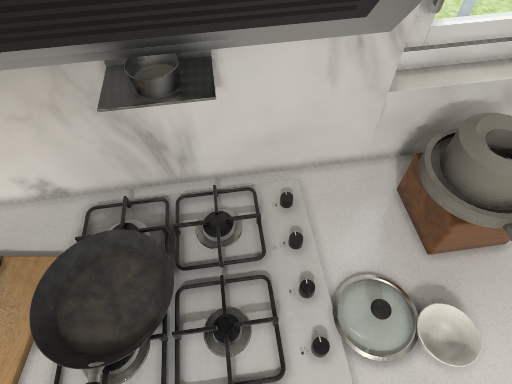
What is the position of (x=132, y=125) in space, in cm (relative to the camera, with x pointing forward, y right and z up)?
(75.8, -28.0, 15.1)

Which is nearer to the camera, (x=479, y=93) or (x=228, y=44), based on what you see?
(x=228, y=44)

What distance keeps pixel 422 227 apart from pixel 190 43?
65.7 cm

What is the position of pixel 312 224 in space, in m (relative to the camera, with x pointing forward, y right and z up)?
(0.856, 0.145, -0.083)

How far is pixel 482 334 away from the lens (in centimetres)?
69.4

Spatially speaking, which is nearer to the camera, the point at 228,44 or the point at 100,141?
the point at 228,44

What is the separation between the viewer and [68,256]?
726mm

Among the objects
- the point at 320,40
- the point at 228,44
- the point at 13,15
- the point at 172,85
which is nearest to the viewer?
the point at 13,15

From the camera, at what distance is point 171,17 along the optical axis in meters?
0.415

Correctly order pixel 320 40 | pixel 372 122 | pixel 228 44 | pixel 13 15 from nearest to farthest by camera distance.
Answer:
pixel 13 15 → pixel 228 44 → pixel 320 40 → pixel 372 122

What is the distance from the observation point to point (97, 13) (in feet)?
1.265

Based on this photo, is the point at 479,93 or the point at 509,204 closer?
the point at 509,204

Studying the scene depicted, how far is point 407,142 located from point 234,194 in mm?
506

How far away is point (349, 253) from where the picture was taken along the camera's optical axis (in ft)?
2.648

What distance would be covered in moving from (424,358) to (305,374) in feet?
0.796

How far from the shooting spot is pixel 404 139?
36.50 inches

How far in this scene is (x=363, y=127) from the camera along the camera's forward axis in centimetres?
86.6

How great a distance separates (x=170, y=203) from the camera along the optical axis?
2.945ft

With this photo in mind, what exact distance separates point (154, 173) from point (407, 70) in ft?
2.293

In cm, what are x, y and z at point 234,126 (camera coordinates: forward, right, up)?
(80.3, -5.2, 15.7)

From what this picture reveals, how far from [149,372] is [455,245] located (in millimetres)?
717

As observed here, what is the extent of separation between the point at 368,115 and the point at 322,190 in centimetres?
22.7

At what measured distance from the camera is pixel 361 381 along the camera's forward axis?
65.0cm
